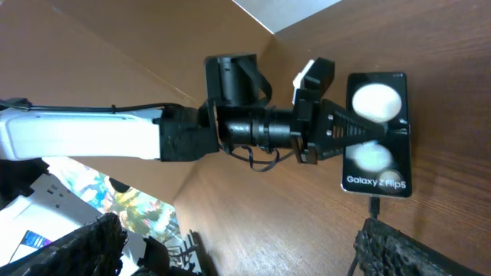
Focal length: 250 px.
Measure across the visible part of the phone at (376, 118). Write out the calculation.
Real size ~ 15.4 cm
Endpoints: (376, 73), (376, 195)
Apparent size = 195 - 73 = 122 px
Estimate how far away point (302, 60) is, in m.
0.67
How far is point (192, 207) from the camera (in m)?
0.78
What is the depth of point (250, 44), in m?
1.01
